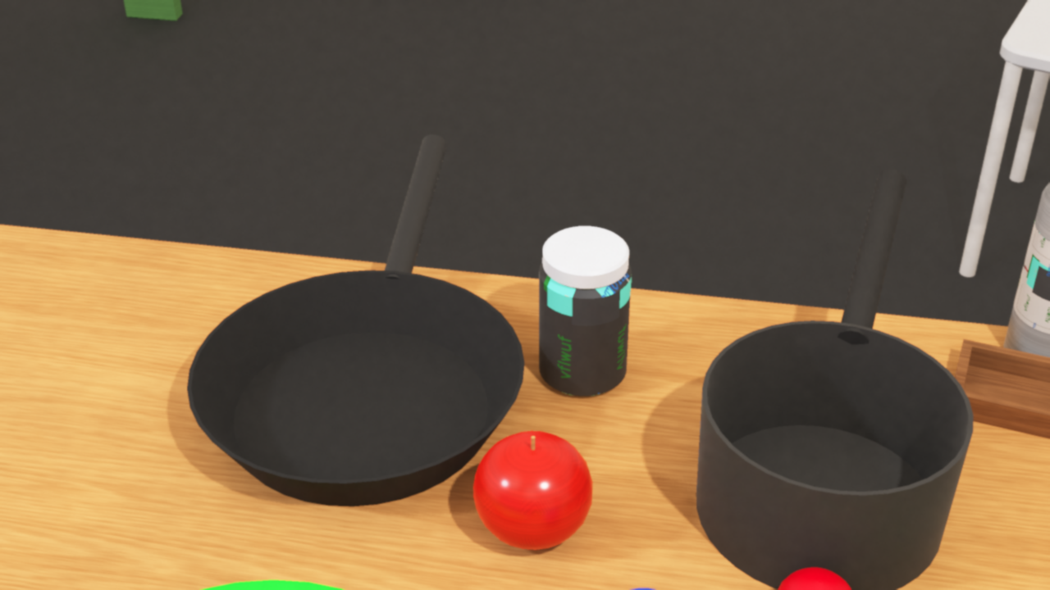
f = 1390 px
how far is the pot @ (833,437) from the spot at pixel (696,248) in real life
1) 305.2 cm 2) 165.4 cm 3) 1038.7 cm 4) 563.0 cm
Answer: 2
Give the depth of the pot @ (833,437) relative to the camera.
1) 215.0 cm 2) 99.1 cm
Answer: 2
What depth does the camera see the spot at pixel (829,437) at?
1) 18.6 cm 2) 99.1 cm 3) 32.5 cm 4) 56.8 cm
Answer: 2
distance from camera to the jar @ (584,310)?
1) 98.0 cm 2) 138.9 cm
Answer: 1
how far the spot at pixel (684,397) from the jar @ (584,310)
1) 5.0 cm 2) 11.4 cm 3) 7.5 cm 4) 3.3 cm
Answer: 2
